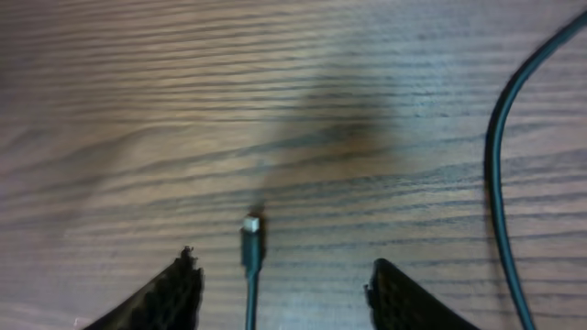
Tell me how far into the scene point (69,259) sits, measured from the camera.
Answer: Looks like 7.2 inches.
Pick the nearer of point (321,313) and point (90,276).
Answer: The closer one is point (321,313).
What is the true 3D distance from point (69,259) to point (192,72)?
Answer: I'd say 5.6 inches.
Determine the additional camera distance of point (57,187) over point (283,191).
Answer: Depth difference is 1.3 inches.
